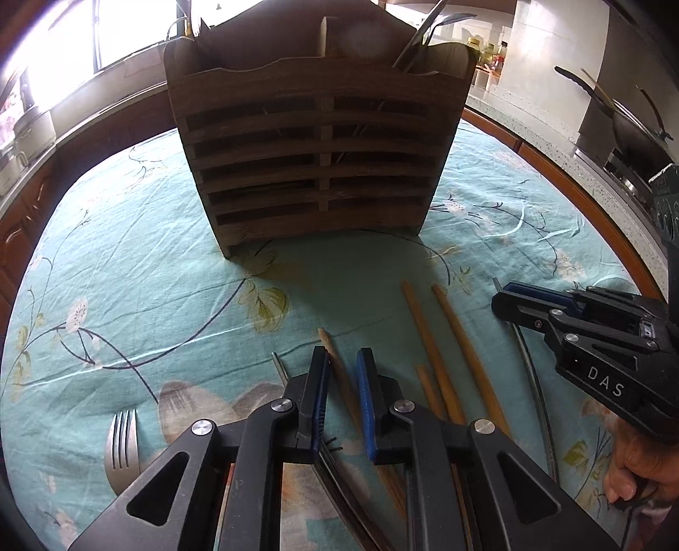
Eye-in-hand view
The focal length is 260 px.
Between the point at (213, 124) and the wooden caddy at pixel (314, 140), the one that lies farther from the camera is the wooden caddy at pixel (314, 140).
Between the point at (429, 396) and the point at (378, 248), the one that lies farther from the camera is the point at (378, 248).
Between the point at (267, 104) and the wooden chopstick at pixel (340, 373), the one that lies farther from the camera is the wooden chopstick at pixel (340, 373).
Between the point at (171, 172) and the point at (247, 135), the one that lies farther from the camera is the point at (171, 172).
